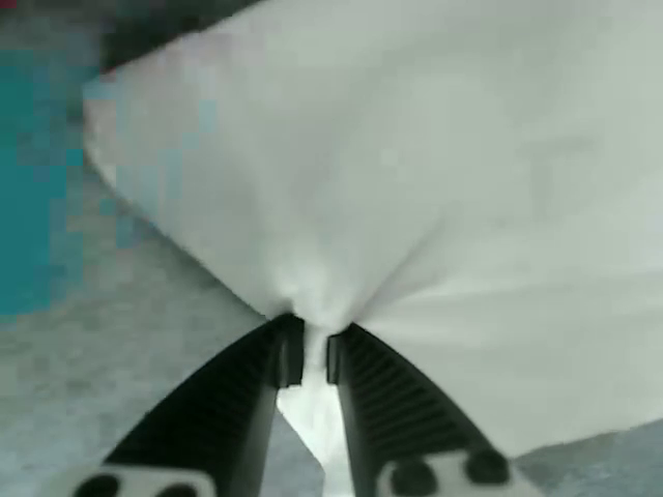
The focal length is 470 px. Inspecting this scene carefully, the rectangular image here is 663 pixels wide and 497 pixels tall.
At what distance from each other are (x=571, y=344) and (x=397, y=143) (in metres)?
0.097

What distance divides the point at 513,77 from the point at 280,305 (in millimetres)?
81

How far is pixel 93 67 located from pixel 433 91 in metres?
0.070

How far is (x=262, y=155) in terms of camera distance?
0.106 meters

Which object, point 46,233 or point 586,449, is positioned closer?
point 46,233

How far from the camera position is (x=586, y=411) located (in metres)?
0.180

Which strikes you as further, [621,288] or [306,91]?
[621,288]

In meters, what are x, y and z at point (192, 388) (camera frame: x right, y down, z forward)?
(-0.026, 0.029, 0.097)

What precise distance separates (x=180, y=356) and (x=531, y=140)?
11.4 cm

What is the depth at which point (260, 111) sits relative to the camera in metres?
0.101

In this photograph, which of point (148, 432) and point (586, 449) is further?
point (586, 449)

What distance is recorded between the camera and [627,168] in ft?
0.411

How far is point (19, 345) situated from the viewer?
0.416 feet

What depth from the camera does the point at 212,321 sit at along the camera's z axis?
13.4 cm

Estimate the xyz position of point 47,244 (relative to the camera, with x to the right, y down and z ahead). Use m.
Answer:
(-0.062, 0.000, 0.108)

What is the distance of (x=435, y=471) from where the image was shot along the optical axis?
0.245 feet

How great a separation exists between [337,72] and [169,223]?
0.170 feet

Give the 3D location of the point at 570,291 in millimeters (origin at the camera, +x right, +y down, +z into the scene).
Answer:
(76, 14, 144)

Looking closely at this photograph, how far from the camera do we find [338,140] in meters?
0.108

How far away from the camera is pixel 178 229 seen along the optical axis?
0.114 m

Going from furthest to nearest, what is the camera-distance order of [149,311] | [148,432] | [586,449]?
[586,449] > [149,311] > [148,432]

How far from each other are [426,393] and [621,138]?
0.272 ft

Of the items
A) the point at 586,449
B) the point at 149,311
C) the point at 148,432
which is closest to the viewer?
the point at 148,432
